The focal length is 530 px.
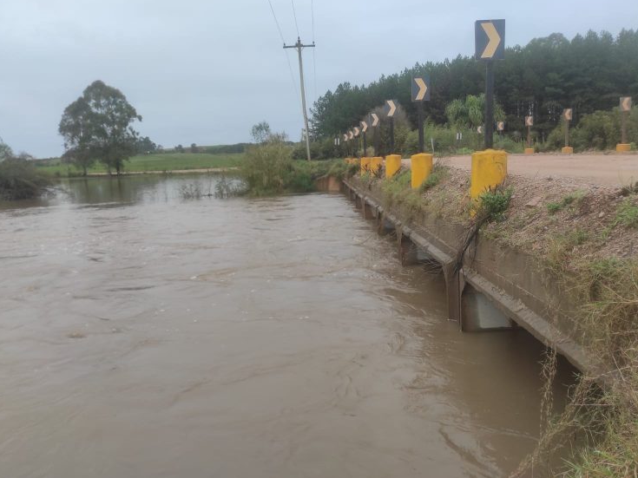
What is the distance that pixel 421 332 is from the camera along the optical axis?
5.48 metres

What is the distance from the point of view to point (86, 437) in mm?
3694

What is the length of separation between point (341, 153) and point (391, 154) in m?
25.0

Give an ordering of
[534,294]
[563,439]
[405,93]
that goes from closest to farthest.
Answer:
[563,439] → [534,294] → [405,93]

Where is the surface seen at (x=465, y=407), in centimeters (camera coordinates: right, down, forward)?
(109, 125, 393)

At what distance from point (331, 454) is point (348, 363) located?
1387 millimetres

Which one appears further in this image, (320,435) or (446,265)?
(446,265)

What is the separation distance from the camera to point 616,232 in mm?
3378

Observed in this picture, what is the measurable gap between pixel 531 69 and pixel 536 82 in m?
1.27

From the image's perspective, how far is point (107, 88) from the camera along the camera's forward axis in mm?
58166

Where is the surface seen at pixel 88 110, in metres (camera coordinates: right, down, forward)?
(-25.27, -14.05, 57.04)

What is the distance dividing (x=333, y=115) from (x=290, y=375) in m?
45.6

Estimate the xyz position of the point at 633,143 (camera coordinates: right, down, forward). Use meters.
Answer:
(9.29, -2.82, 15.68)

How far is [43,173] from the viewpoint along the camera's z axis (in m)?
32.5

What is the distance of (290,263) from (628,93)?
1561 inches

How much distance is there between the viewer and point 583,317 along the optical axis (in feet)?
10.2

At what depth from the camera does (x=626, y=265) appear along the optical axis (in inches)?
114

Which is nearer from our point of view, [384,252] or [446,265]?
[446,265]

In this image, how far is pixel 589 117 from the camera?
75.6 feet

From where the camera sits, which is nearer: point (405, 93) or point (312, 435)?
point (312, 435)

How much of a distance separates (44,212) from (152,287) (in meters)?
16.9

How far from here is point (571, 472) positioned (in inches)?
110

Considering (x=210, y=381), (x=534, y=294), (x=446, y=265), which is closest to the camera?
(x=534, y=294)
